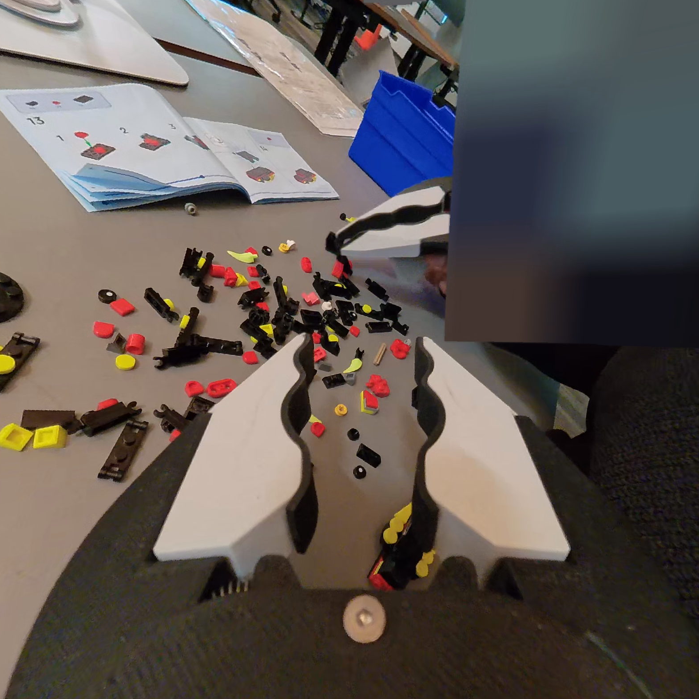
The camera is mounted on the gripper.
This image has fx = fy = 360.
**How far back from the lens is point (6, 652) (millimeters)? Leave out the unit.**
110

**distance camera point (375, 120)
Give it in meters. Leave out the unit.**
0.486

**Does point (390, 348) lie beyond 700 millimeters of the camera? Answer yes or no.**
no

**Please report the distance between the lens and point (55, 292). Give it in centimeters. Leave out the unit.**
19.0

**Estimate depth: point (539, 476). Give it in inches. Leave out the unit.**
2.9

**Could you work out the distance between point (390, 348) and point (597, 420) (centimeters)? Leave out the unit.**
17.3

